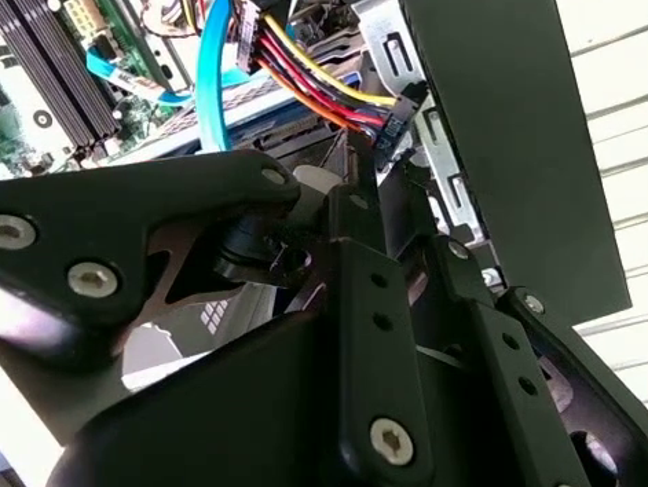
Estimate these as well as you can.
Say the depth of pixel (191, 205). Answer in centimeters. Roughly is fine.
9cm.
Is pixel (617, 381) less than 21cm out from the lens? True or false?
True.
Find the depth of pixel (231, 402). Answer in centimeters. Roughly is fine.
7cm.
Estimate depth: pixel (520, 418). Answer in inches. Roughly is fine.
3in.
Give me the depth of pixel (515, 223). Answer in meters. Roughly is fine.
0.17m.
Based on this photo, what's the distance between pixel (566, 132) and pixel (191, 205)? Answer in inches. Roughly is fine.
4in.
